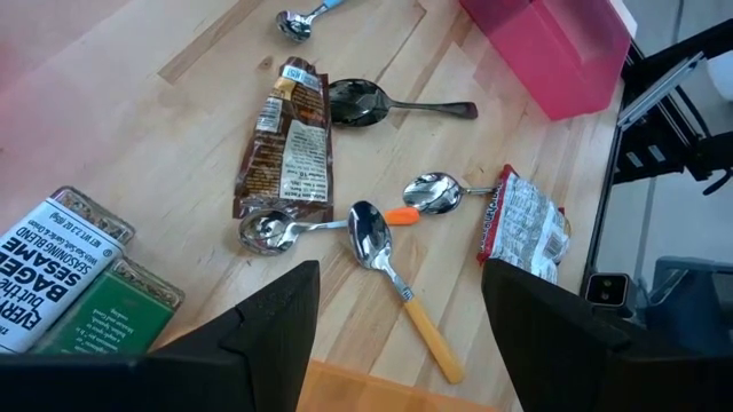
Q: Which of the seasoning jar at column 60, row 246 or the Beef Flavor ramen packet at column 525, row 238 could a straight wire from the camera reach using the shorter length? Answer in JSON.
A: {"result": "the seasoning jar"}
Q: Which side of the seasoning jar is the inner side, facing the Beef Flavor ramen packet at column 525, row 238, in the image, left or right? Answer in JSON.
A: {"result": "right"}
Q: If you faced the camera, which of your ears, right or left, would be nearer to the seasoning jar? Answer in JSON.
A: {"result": "right"}
